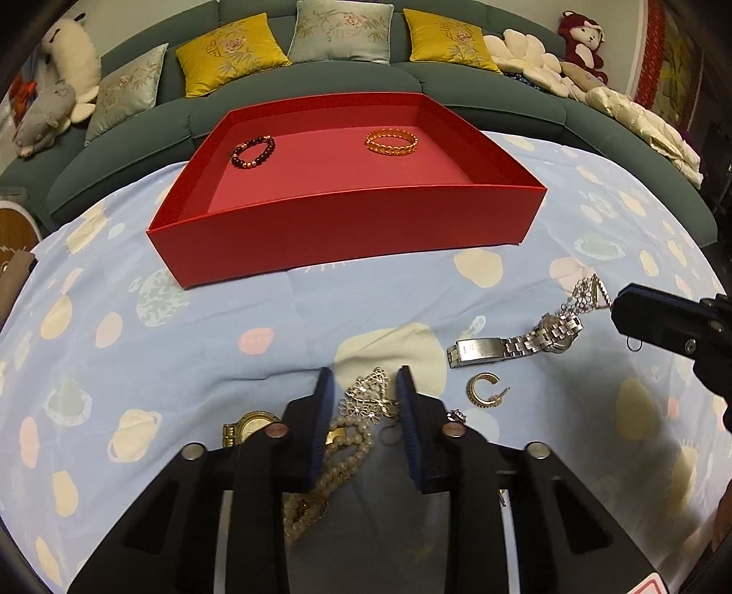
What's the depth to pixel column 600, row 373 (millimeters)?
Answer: 123 millimeters, roughly.
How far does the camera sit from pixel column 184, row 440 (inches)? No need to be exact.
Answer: That's 4 inches.
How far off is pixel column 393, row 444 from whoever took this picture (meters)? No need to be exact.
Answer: It's about 0.11 meters away.
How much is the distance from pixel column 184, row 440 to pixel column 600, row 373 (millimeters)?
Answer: Best guess: 227 millimeters.
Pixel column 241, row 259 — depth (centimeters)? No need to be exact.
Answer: It's roughly 15 centimeters from the lens.
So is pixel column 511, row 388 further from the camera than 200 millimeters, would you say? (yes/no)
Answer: No
